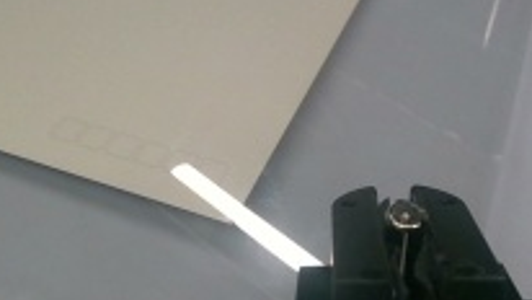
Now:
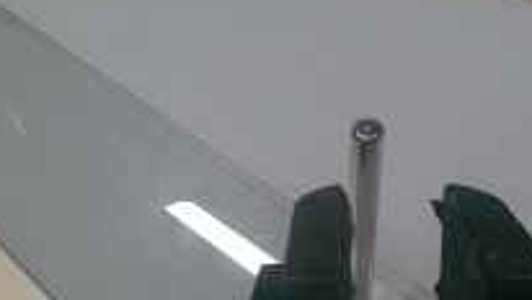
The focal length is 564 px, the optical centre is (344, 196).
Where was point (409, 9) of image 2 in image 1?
out of view
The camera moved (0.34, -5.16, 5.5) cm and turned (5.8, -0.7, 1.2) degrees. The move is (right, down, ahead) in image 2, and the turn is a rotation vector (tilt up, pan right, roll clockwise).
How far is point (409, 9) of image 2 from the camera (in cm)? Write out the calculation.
In image 1: out of view, so can't triangulate
Depth by eye ≈ 25.8 cm
